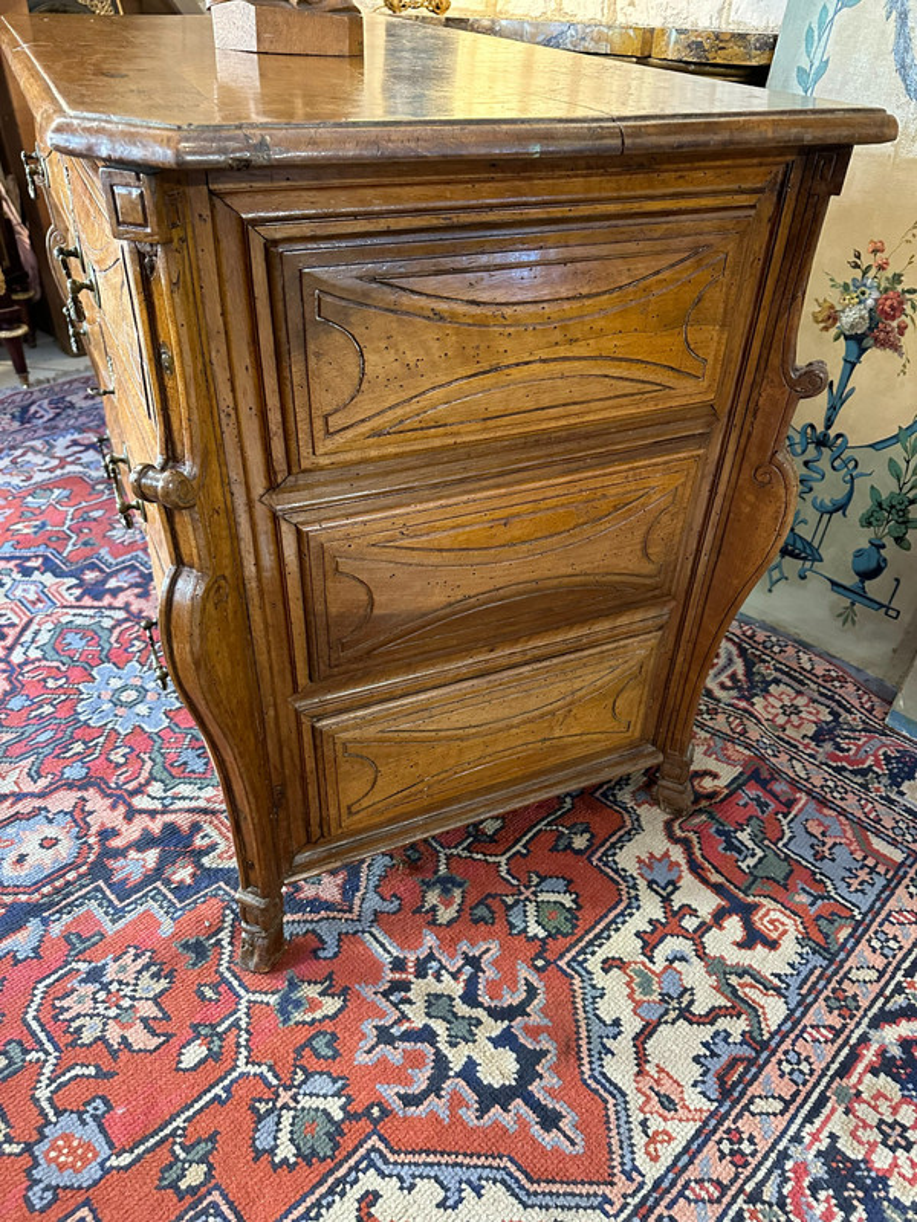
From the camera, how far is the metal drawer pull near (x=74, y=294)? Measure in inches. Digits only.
47.7
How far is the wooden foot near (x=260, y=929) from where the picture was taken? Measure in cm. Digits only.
101.4
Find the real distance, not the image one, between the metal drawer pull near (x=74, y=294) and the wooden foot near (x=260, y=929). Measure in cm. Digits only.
67.7
